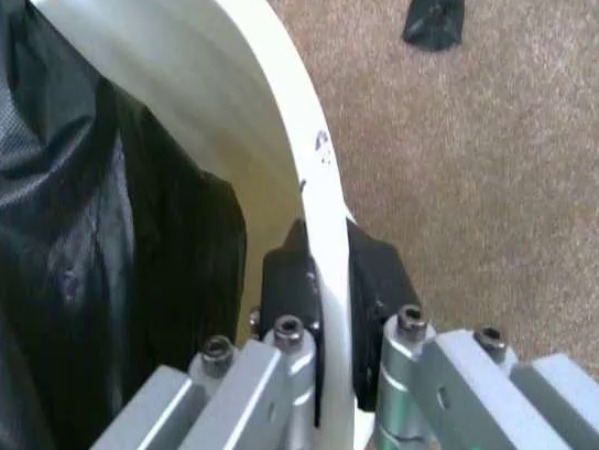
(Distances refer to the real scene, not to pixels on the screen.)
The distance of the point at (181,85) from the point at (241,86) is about 0.04 m.
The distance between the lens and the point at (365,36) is 0.43 m.
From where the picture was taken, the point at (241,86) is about 0.16 m away.
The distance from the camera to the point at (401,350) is 0.08 m.
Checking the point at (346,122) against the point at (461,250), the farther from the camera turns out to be the point at (346,122).
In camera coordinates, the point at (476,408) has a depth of 0.07 m.
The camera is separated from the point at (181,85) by 0.18 m.
